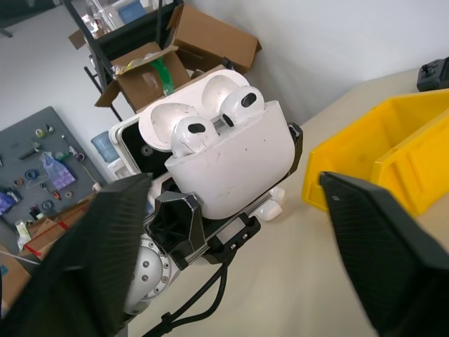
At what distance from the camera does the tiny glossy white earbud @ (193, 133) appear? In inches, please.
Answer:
4.2 in or so.
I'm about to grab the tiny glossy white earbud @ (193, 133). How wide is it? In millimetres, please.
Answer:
I'd say 19 mm.
